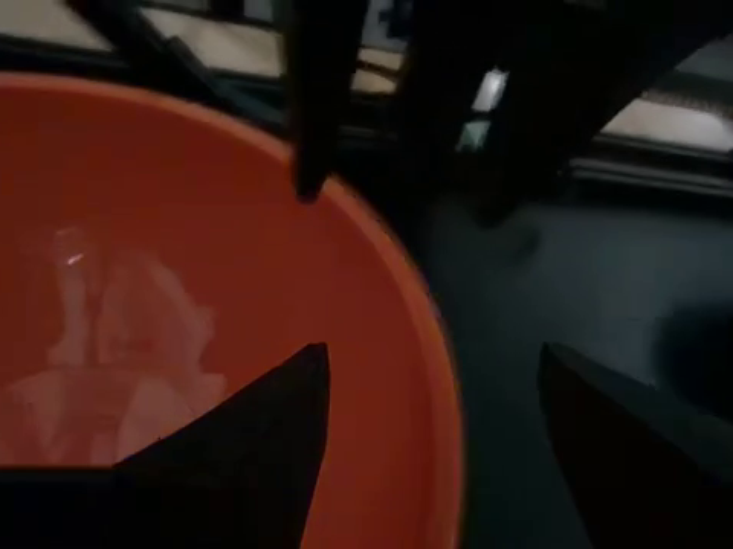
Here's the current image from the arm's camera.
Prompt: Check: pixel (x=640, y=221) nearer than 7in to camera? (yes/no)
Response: No

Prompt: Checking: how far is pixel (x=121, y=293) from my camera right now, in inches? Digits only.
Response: 8.3

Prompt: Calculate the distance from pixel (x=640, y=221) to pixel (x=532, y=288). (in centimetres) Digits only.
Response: 13.2

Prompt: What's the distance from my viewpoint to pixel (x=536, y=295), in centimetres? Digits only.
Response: 27.8

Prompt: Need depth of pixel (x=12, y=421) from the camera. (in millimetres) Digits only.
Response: 179

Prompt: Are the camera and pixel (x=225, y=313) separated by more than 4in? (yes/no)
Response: Yes

